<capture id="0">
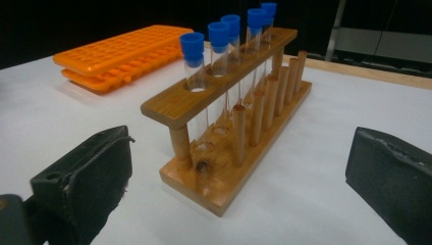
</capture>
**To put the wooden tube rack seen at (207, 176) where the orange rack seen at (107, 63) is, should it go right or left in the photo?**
left

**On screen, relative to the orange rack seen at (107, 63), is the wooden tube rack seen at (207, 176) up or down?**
down

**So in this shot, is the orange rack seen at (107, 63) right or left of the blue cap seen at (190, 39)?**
left

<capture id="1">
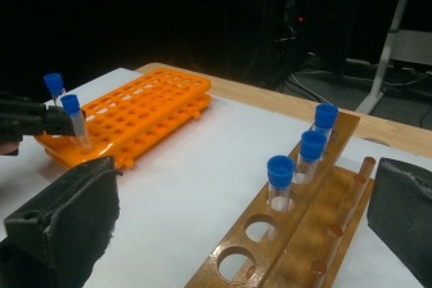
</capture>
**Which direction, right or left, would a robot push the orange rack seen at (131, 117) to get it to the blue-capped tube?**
right

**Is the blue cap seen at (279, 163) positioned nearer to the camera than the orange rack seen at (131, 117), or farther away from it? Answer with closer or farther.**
closer

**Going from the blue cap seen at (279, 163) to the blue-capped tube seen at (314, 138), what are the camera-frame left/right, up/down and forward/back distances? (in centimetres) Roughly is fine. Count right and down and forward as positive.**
(3, -2, 1)

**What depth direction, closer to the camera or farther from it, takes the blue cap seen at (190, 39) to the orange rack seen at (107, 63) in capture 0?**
farther

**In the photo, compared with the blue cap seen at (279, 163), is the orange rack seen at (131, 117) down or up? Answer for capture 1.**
up

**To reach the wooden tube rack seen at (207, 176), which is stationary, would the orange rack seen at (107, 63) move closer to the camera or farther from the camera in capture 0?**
closer

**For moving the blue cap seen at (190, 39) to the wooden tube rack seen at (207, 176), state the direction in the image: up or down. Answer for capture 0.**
down

